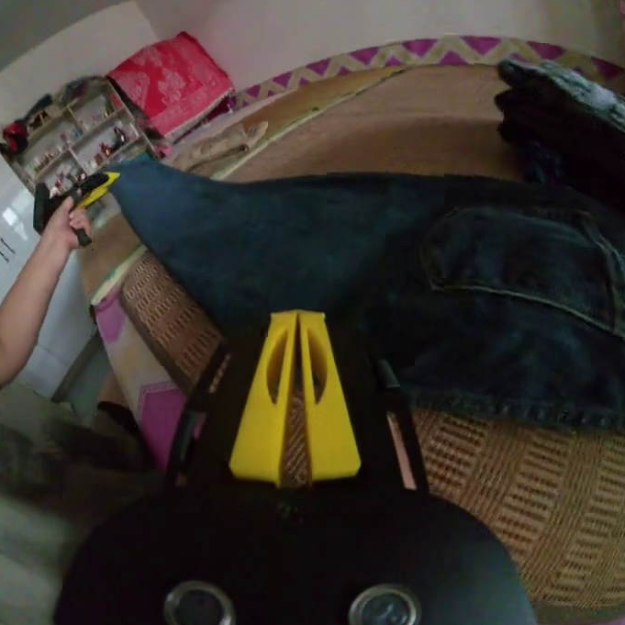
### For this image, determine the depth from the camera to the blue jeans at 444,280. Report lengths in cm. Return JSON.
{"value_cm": 19.8}

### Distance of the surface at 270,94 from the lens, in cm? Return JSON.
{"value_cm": 206.2}

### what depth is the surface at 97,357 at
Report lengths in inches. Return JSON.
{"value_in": 88.8}

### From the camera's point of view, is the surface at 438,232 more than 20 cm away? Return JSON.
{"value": true}

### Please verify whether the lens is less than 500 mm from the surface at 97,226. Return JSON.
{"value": false}

